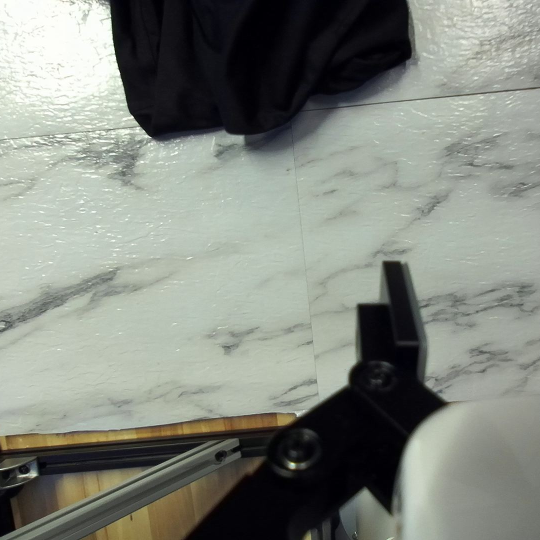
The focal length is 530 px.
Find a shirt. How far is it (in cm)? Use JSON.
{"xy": [257, 59], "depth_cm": 43.5}
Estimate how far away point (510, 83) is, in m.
0.452
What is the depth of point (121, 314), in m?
0.481
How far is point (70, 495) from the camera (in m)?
0.506
